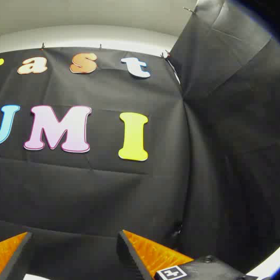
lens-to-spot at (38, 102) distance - 950 mm
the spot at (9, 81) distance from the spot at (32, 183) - 961 mm
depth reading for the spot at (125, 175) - 865 mm
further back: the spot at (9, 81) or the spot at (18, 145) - The spot at (9, 81)
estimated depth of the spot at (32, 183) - 713 mm
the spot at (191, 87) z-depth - 1158 mm
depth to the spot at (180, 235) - 792 mm
